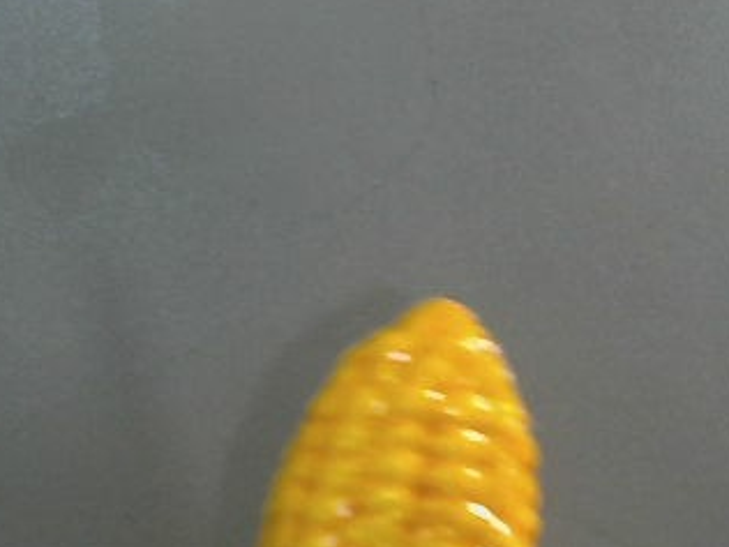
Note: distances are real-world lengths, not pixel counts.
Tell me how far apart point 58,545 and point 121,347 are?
0.034 metres

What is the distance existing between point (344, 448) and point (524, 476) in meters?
0.027

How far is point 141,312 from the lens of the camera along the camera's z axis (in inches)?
7.09

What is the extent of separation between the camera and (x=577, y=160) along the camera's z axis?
8.08 inches

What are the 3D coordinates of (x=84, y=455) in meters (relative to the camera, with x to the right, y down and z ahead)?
(-0.046, 0.030, 0.172)

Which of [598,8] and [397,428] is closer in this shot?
[397,428]

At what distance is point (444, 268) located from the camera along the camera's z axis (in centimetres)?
19.4

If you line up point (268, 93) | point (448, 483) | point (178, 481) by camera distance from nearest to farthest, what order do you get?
point (448, 483), point (178, 481), point (268, 93)

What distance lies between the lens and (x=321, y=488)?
15.2cm

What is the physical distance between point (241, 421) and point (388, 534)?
41 mm

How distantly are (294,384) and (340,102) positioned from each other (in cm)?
5.3

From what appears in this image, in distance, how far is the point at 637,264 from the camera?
20.3 cm

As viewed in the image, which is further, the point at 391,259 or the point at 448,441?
the point at 391,259

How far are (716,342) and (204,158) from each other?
9.8cm

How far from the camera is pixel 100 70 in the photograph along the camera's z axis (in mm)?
189

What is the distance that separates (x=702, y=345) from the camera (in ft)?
0.660

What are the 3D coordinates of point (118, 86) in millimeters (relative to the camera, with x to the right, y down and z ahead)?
(-44, -34, 189)

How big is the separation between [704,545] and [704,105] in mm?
82

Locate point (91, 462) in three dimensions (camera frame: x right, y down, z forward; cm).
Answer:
(-4.5, 3.1, 17.2)

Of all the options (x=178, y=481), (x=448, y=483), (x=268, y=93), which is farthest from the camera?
(x=268, y=93)

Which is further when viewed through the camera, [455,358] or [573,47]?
[573,47]

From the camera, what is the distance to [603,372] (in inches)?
7.70

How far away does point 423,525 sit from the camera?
5.87 inches
